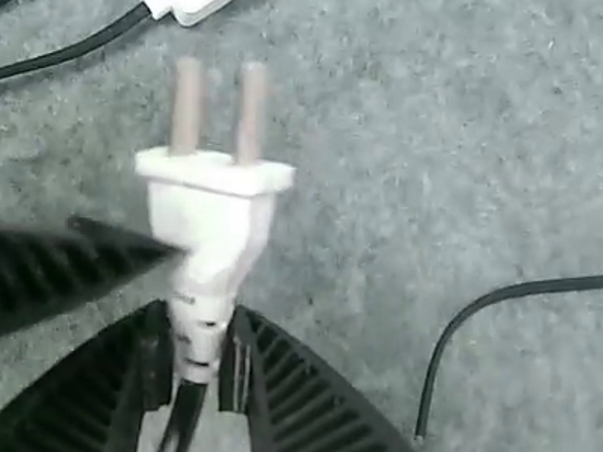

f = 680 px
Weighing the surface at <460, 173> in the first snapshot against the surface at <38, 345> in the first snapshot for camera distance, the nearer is the surface at <38, 345> in the first snapshot.
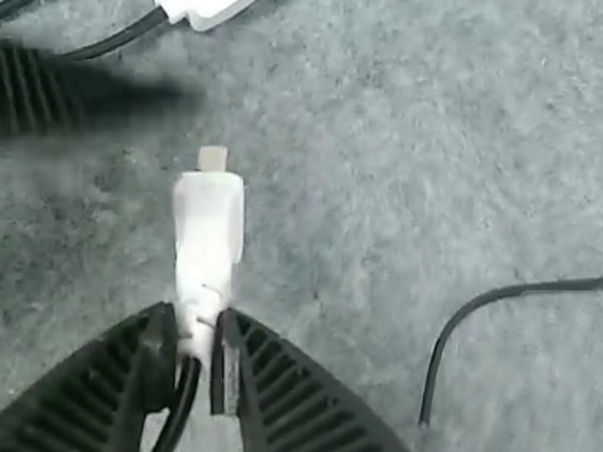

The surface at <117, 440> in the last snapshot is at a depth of 0.094 m.
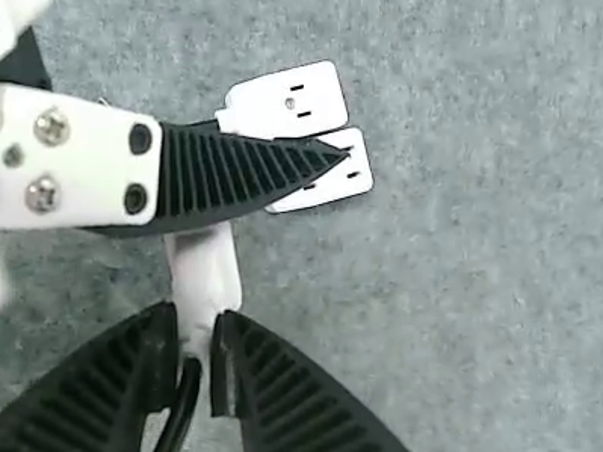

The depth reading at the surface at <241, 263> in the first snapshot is 0.126 m.
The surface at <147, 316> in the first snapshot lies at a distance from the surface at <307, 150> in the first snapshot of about 0.142 m.
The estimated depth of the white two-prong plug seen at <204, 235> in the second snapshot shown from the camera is 0.144 m.
